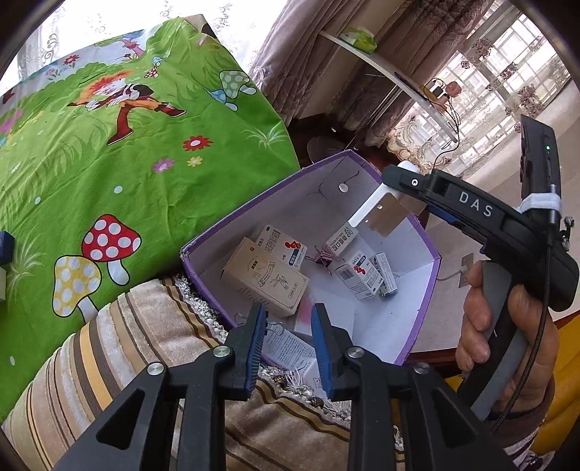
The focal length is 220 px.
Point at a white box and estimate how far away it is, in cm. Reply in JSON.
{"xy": [285, 247], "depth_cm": 29.7}
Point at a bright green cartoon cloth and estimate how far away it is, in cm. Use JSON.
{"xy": [131, 142], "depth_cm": 19.9}
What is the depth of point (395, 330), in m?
0.281
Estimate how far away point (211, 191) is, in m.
0.213
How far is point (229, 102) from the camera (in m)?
0.271
